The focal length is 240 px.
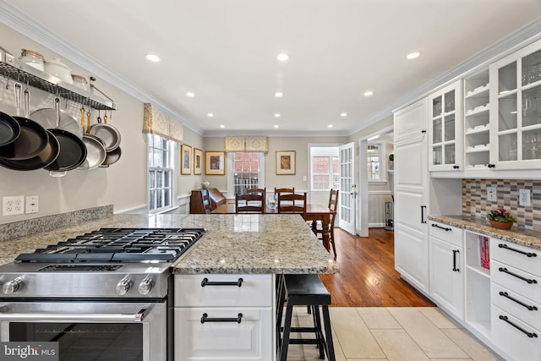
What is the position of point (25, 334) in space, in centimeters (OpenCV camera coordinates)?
(-97, 61, 96)

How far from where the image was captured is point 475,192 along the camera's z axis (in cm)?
232

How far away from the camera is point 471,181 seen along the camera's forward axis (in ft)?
7.77

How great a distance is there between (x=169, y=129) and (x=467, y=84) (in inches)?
144

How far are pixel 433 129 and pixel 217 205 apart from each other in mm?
3804

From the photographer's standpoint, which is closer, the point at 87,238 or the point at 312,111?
the point at 87,238

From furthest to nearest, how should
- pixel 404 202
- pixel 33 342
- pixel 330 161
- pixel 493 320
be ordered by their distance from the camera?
pixel 330 161 → pixel 404 202 → pixel 493 320 → pixel 33 342

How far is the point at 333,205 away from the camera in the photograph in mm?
4359

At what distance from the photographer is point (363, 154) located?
5035 millimetres

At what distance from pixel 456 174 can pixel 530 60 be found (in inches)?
36.3

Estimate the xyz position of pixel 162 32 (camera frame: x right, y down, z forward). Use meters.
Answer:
(-0.81, -1.11, 1.81)

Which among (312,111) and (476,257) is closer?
(476,257)

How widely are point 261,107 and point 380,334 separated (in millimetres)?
3218

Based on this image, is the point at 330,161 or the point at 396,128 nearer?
the point at 396,128

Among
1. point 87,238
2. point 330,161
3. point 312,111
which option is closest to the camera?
point 87,238

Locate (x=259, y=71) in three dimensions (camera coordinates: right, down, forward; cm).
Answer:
(-11, -112, 249)

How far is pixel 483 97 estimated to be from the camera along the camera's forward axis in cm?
199

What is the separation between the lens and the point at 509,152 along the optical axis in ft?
5.58

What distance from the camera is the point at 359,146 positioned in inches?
201

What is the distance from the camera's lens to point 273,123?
5012mm

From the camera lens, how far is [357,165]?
5.06 m

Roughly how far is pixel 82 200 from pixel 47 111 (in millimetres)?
813

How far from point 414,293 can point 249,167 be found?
427 centimetres
